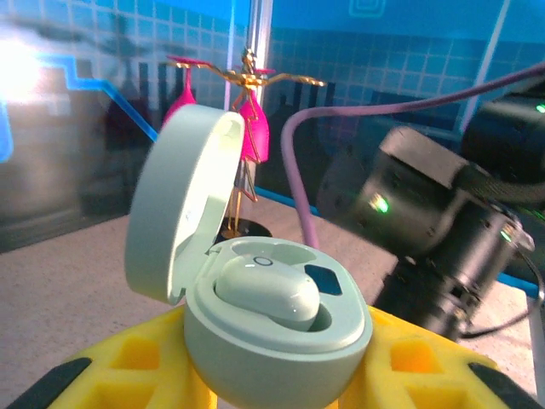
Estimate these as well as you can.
Guess how far the pale mint charging case at x=281, y=341 is from the lens. Reply in plain English.
Answer: Approximately 5.3 centimeters.
Guess how far the spot at x=374, y=48 is from the lens. Reply in plain English.
Answer: Approximately 68.9 centimeters.
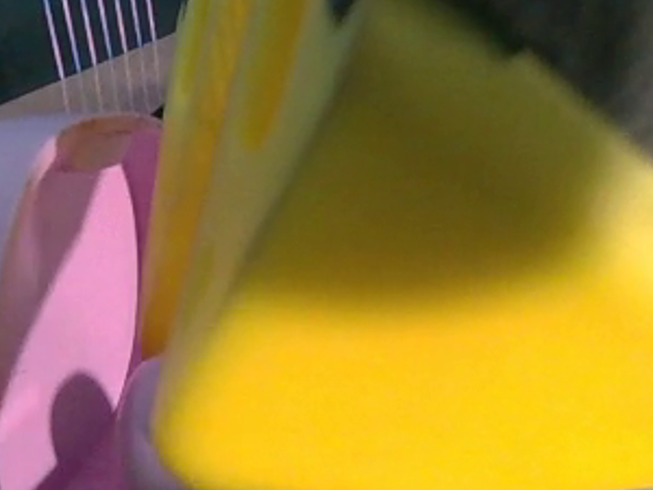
Guess how far the spot at x=136, y=292 is from the lens. Reply in plain English.
Answer: Approximately 10.5 centimeters.
Guess how far the spot at x=519, y=319 is from the lens. Reply in plain English.
Answer: Approximately 3.7 centimeters.
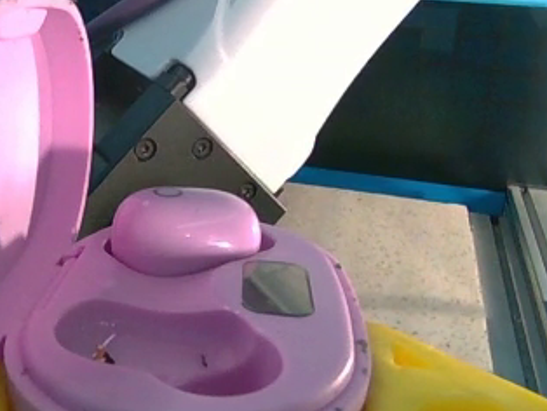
Guess how far the spot at x=185, y=176 is from the lens. Reply in plain English.
Answer: Approximately 18.3 centimeters.
Guess how far the spot at x=481, y=161 is from the lens. Reply in plain English.
Answer: Approximately 77.5 centimeters.
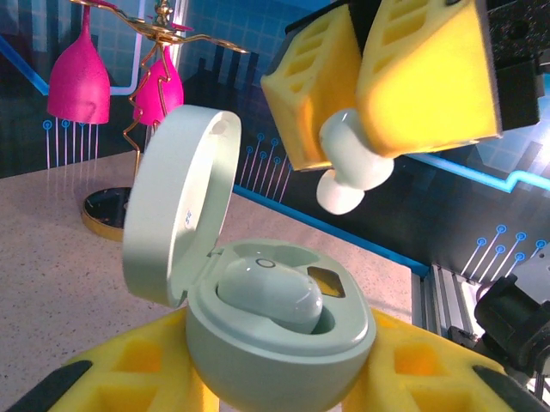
Guess how far the spot at x=244, y=131 is from the lens. Reply in plain English.
Answer: Approximately 79.0 centimeters.
Guess how far the spot at x=90, y=280 is from the lens. Reply in plain English.
Answer: Approximately 41.3 centimeters.
